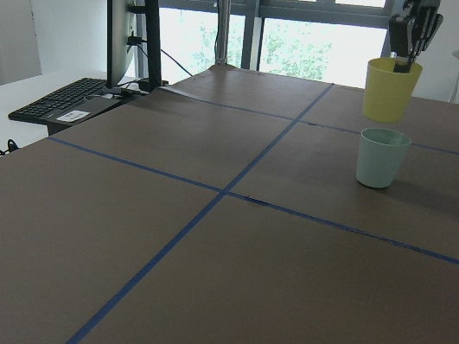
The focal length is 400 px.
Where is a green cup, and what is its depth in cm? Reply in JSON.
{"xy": [381, 156], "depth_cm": 64.3}
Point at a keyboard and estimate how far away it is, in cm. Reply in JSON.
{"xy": [63, 100], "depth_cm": 120.9}
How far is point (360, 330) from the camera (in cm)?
41.7
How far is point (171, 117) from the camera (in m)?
0.931
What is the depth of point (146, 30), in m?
1.139
